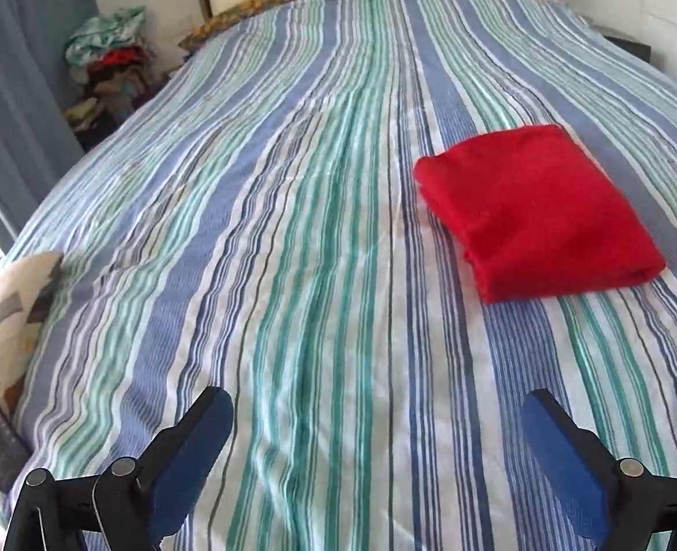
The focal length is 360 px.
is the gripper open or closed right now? it's open
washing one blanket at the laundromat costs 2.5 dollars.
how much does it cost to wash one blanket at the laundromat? it costs 2.5 dollars.
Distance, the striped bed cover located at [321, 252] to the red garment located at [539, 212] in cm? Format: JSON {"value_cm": 20}
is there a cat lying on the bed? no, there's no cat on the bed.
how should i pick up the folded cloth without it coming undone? grip it gently through all its layers and lift it slowly so it stays folded.
